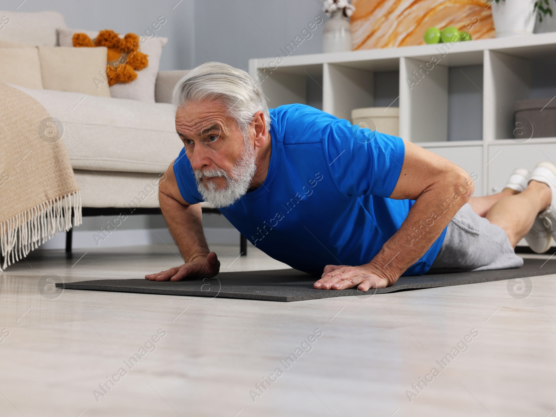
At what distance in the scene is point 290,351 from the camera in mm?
799

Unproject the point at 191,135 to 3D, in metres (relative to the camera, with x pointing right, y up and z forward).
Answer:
(-0.16, 0.14, 1.31)

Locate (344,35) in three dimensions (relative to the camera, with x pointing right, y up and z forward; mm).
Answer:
(337, 879, 3594)

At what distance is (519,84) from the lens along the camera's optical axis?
10.8 ft

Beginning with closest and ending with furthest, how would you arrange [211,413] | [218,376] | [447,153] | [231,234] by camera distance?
[211,413] < [218,376] < [447,153] < [231,234]

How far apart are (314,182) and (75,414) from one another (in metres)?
0.86

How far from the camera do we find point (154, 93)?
3219mm

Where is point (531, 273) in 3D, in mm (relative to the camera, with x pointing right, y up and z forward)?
(662, -170, 1843)

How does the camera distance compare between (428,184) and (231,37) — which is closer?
(428,184)

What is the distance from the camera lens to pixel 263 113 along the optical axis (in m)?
1.37

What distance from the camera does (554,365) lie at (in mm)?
740

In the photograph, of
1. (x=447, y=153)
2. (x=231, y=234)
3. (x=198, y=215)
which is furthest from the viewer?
(x=231, y=234)

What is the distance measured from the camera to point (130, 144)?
232 centimetres

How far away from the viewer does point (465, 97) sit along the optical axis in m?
3.51

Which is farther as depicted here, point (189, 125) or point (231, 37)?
point (231, 37)

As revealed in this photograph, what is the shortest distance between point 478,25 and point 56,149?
223 cm

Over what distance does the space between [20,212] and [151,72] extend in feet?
4.63

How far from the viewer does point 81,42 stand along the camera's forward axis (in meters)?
3.08

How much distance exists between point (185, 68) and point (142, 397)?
3847mm

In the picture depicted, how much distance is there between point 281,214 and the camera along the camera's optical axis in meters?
1.43

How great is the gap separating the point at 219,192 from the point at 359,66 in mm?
2321

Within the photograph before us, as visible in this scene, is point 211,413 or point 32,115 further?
point 32,115

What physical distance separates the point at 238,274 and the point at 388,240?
50 cm
